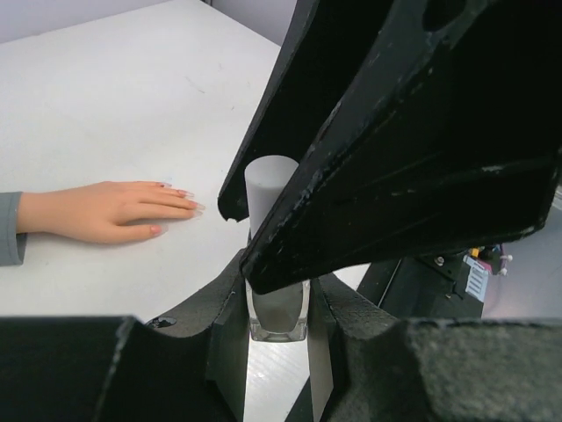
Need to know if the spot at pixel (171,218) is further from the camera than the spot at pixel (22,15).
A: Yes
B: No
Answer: B
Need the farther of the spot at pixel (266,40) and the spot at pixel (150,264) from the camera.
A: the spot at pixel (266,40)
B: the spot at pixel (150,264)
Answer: A
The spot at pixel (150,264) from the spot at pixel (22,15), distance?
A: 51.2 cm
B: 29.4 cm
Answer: A
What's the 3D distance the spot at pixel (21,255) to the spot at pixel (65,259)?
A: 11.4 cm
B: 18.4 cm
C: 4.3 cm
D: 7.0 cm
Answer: C
